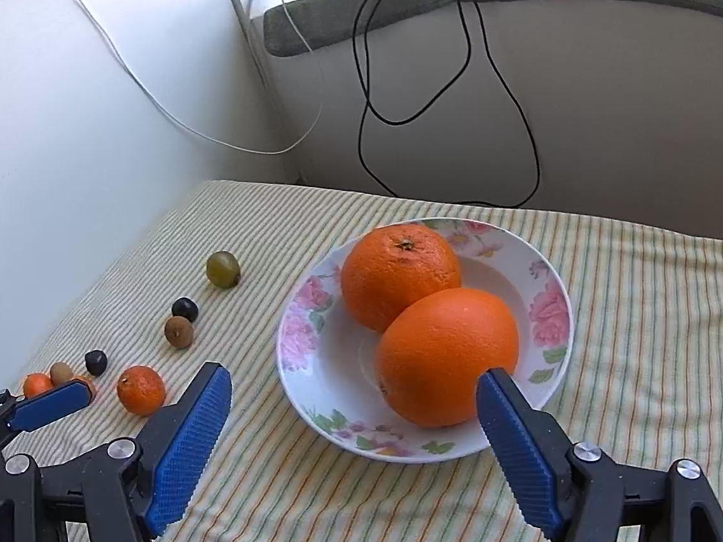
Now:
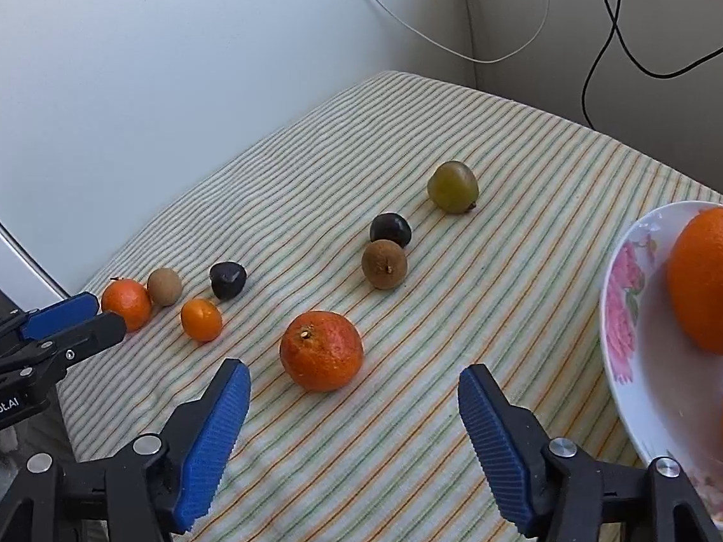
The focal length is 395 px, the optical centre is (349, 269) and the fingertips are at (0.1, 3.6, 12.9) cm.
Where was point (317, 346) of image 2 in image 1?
[130, 384]
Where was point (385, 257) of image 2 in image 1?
[173, 327]
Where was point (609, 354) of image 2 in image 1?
[283, 354]
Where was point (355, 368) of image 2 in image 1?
[160, 397]
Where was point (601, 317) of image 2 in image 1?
[279, 333]
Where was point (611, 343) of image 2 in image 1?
[286, 348]
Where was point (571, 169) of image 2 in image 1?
[310, 231]
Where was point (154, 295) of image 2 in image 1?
[55, 381]
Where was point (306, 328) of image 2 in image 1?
[126, 376]
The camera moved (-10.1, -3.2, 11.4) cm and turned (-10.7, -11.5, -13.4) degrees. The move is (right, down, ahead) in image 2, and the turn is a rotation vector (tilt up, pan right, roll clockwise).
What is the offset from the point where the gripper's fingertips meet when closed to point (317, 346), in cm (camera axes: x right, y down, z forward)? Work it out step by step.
Same point in image 1: (130, 384)
Lens distortion: too large to triangulate
Estimated depth ≈ 16.9 cm
Right of the camera = (x − centre x) × depth ÷ focal length = (317 − 349) × 16.9 ÷ 395 = -1.4 cm
Down from the camera = (y − centre y) × depth ÷ focal length = (346 − 269) × 16.9 ÷ 395 = 3.3 cm
From the fingertips = (right, down, depth) − fingertips = (-1.4, 3.3, 16.9) − (0.1, 3.6, 12.9) = (-1.5, -0.3, 4.0) cm
Between the fingers? no
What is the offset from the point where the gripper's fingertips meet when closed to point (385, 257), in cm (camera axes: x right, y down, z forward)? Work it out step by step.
Same point in image 1: (173, 327)
Lens distortion: too large to triangulate
Estimated depth ≈ 21.0 cm
Right of the camera = (x − centre x) × depth ÷ focal length = (385 − 349) × 21.0 ÷ 395 = 1.9 cm
Down from the camera = (y − centre y) × depth ÷ focal length = (257 − 269) × 21.0 ÷ 395 = -0.6 cm
From the fingertips = (right, down, depth) − fingertips = (1.9, -0.6, 21.0) − (0.1, 3.6, 12.9) = (1.8, -4.2, 8.1) cm
Between the fingers? no
